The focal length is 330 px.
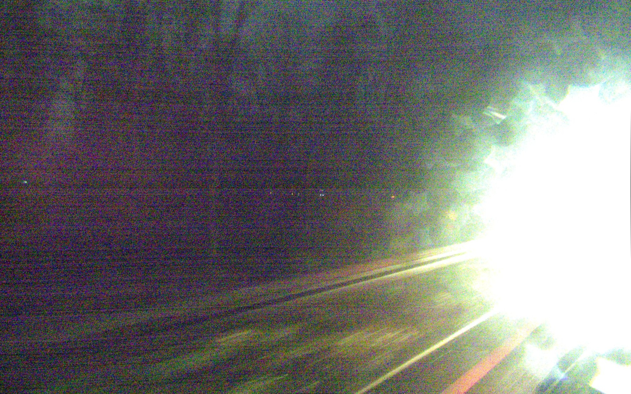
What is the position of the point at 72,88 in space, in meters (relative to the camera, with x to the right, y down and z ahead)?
(-3.16, -1.34, 4.32)

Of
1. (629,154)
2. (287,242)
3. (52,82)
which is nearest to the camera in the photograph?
(52,82)

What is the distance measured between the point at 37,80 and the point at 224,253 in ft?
63.2

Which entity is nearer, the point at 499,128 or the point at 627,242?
the point at 627,242

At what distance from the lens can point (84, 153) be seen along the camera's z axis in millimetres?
5180

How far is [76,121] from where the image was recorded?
458 cm

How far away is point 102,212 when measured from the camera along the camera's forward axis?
4.46 m

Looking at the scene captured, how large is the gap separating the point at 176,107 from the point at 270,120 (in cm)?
275

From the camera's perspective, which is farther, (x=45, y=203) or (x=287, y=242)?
(x=287, y=242)

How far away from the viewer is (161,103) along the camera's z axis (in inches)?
201

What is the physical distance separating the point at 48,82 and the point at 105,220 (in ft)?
8.86

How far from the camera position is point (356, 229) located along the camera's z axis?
10167 millimetres

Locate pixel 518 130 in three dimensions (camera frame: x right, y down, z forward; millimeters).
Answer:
(15610, -4564, 24613)

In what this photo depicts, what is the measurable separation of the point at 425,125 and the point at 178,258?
21.5m

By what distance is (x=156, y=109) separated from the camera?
17.8 ft

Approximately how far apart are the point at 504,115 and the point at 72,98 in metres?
28.1

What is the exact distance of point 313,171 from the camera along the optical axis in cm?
941

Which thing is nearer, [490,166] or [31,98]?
[31,98]

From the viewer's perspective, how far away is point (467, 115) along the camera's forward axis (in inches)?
1079

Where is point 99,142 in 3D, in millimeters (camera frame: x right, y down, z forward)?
(-3555, -820, 5477)

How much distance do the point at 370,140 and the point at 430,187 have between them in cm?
2012

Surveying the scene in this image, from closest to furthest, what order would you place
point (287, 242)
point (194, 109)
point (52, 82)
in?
point (52, 82)
point (194, 109)
point (287, 242)

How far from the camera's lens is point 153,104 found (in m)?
5.12
